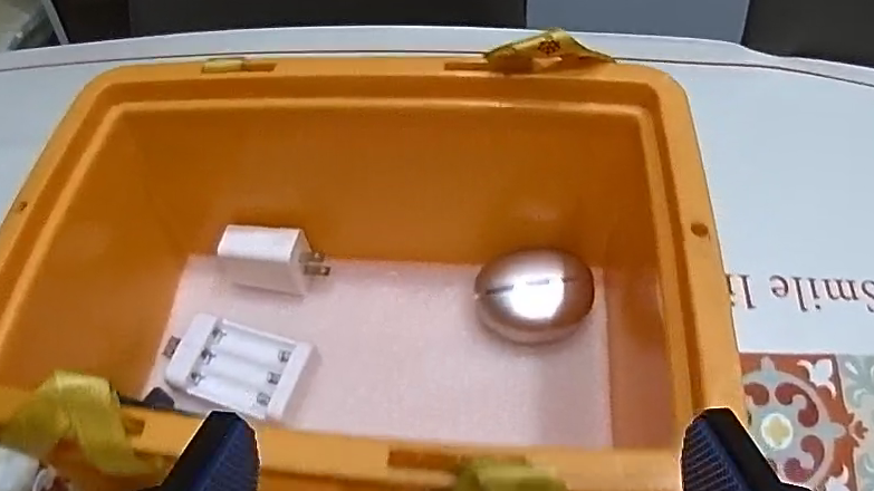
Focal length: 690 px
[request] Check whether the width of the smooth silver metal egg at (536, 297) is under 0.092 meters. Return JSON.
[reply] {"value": true}
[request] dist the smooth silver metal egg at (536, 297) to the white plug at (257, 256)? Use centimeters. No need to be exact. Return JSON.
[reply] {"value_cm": 15}
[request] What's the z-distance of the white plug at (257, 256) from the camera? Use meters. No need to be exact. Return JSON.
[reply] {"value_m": 0.36}
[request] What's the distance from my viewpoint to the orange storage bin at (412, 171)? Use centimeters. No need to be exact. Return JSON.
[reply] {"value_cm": 34}
